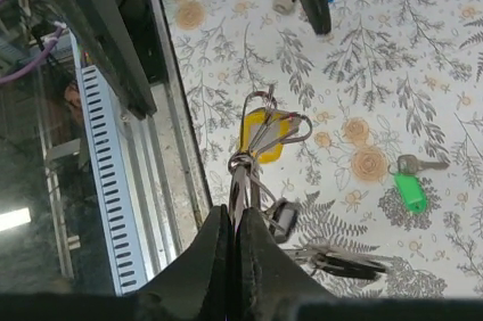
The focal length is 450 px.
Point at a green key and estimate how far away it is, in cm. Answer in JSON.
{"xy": [408, 183], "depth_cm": 47.7}
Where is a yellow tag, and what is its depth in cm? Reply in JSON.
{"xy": [278, 126], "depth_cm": 18.0}
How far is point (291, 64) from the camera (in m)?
0.533
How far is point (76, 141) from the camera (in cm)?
56.0
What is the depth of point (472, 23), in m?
0.506
